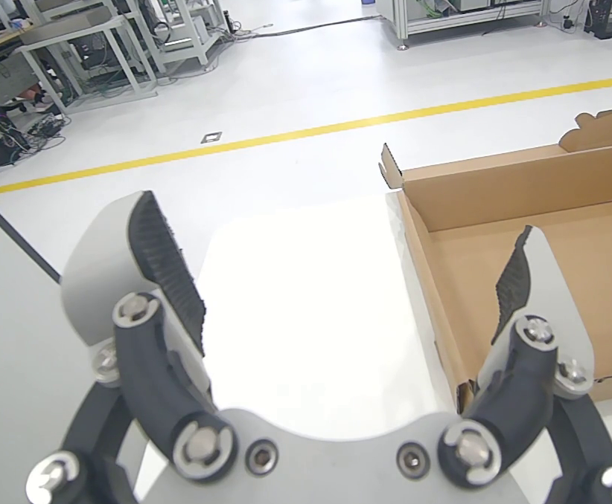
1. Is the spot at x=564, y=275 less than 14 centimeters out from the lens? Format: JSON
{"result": false}
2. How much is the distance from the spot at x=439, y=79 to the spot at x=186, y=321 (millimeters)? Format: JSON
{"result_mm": 2527}
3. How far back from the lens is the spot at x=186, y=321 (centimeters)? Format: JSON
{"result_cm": 9.8}
